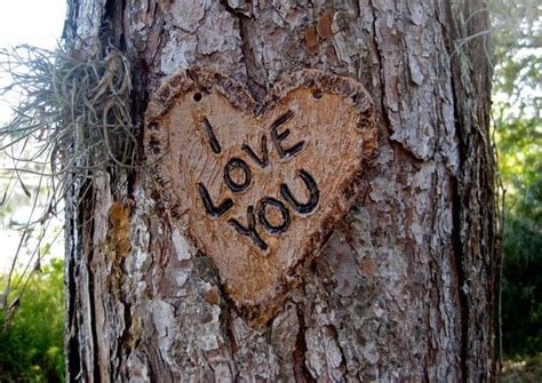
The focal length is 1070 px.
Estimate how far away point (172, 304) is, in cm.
100.6
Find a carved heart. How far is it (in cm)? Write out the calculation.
Location: (257, 173)
Edge pixels: (253, 324), (280, 81)
Apparent span = √((280 - 253)² + (324 - 81)²) = 244 px
Actual span ≈ 22.5 cm
Depth = focal length · actual span / apparent span = 1070 · 22.5 / 244 = 98.7 cm
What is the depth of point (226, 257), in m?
0.993
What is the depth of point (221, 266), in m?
0.994
